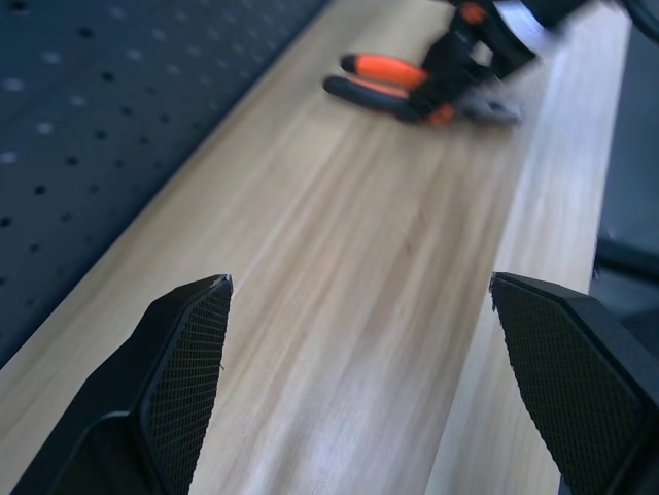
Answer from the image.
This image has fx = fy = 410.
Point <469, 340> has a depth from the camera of twenty-two centimetres.
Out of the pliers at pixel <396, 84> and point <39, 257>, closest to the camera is point <39, 257>.
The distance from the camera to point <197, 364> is eight centimetres.
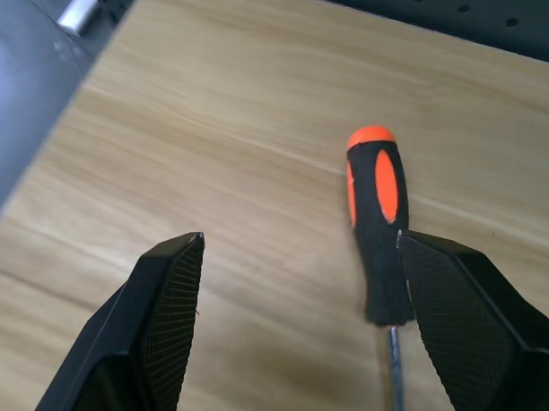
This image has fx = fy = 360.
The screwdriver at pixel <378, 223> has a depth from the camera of fifteen centimetres.
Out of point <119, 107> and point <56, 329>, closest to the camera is point <56, 329>.
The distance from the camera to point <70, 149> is nineteen centimetres.
